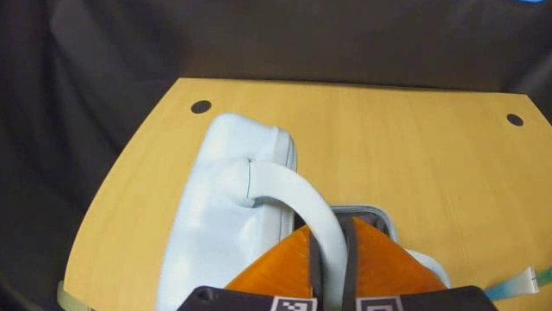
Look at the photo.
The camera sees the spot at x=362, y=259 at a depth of 106 mm.
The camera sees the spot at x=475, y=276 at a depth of 311 mm.
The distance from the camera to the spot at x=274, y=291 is 91 mm.
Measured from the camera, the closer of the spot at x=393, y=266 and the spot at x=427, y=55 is the spot at x=393, y=266.
